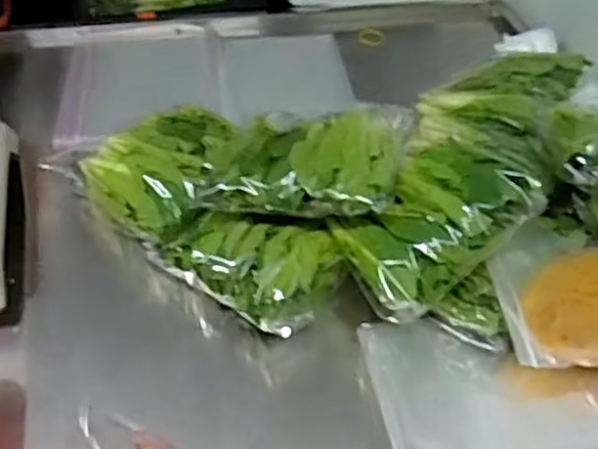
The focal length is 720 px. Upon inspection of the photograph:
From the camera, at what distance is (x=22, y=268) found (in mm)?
868

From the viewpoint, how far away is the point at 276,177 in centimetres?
71.7

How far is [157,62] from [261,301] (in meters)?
0.48

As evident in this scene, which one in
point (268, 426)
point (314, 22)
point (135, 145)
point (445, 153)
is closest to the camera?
point (268, 426)

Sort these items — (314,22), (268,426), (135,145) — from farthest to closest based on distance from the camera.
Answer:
1. (314,22)
2. (135,145)
3. (268,426)

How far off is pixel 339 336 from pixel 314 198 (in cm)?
19.2

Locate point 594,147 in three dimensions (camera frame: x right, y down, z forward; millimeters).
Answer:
(312, -81, 765)

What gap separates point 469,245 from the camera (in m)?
0.69

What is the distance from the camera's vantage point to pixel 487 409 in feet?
2.47

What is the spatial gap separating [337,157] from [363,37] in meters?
0.54

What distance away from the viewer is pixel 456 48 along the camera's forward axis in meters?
1.28

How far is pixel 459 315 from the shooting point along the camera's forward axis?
743 millimetres

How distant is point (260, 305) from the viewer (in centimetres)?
71.5

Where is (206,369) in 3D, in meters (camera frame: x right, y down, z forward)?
(-0.092, 0.145, 0.722)

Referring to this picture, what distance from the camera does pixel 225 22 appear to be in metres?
1.18

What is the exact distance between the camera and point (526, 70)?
96.1 cm

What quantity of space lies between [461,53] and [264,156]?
66.7 centimetres

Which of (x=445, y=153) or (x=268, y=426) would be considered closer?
(x=268, y=426)

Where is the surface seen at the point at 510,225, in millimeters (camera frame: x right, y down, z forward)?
(209, 1, 714)

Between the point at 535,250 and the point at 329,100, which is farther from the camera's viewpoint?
the point at 329,100

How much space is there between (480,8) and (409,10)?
12.4cm

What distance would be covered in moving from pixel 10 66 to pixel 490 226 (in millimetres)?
917

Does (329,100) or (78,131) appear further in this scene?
(329,100)
